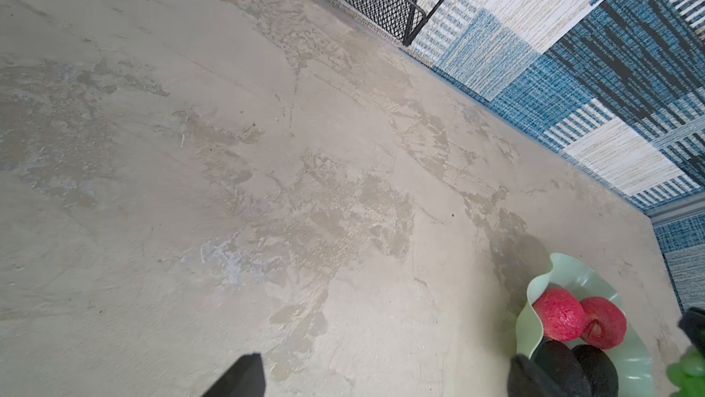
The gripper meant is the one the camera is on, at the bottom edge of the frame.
Prompt: What is the lateral distance, with direction, from the gripper tips to the pale green fruit bowl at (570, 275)? A rough figure will do.
Response: Right 10 inches

Prompt: gripper pushed 4.6 inches where it points... still short of the pale green fruit bowl?
Response: Yep

